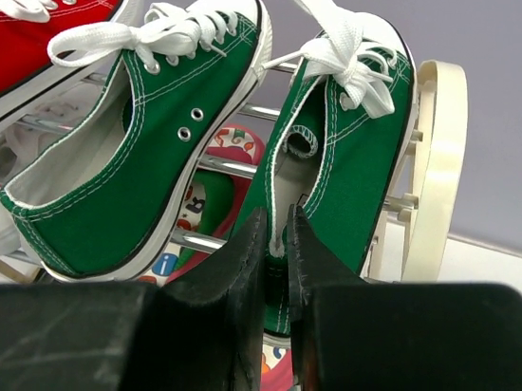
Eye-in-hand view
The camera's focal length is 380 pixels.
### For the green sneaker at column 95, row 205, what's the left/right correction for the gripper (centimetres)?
About 8.1 cm left, I think.

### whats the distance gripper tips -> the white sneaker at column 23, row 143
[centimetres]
I estimate 32.6 cm.

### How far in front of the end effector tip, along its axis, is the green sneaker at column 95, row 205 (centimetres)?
The green sneaker at column 95, row 205 is 1.1 cm ahead.

